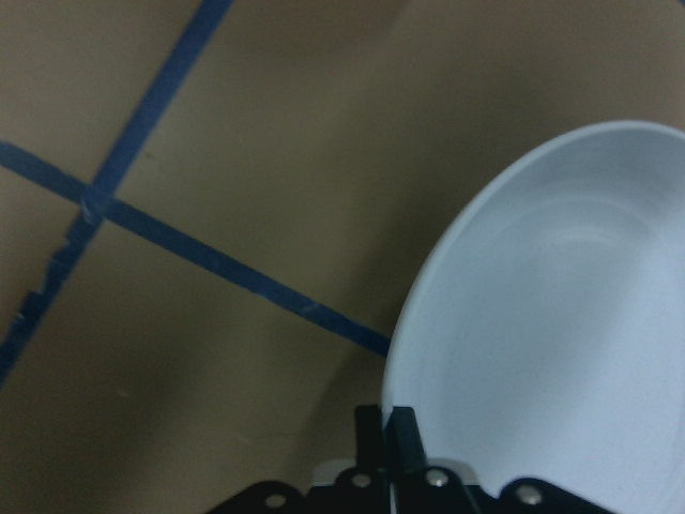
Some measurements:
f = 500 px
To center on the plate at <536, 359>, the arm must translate right.
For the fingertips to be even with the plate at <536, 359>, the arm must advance 6 cm.
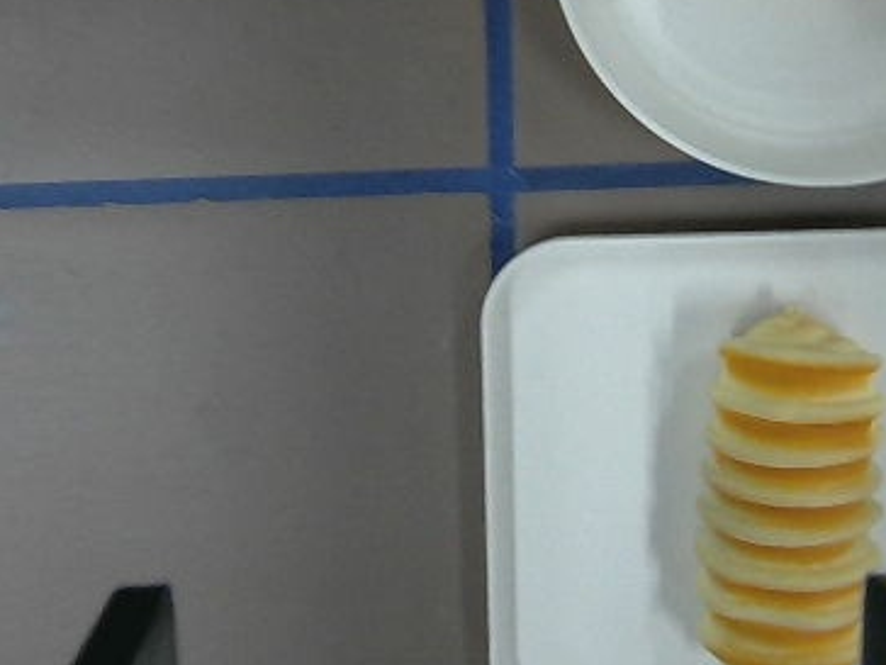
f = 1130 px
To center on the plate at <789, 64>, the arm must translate right.
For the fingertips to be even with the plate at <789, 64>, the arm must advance 23 cm.
